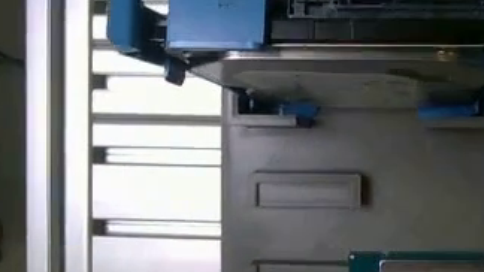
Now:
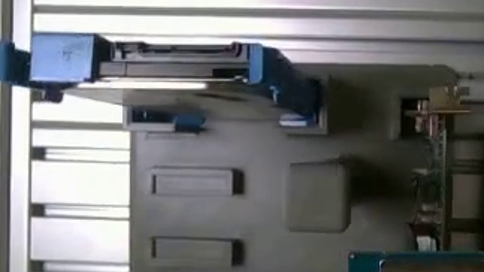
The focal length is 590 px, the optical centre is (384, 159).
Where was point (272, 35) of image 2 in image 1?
hidden
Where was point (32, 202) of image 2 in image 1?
[92, 216]
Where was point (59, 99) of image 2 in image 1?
[178, 78]
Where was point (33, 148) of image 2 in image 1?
[93, 148]
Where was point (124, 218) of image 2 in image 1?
[213, 237]
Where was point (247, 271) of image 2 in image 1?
out of view
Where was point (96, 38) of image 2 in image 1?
out of view
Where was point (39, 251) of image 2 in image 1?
out of view
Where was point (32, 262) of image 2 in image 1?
out of view
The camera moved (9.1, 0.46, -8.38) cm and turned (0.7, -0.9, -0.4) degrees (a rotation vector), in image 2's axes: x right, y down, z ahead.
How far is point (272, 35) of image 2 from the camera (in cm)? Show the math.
In image 1: hidden, so can't triangulate
Estimated depth ≈ 39.7 cm
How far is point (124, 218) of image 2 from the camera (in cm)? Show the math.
In image 1: (213, 237)
Lens distortion: small
With the camera's turn undone = (213, 237) rotated by (-0.7, 0.9, 0.4) degrees = (222, 243)
Disparity in x = 222 − 124 = 98 px
Pixels from centre = 222 − 384 = -162 px
Depth = (focal length × move right − pixels from centre × move ahead) / disparity = (590 × 9.1 − (-162) × (-8.38)) / 98 = (5369 − 1357.56) / 98 = 4011.44 / 98 = 40.9 cm
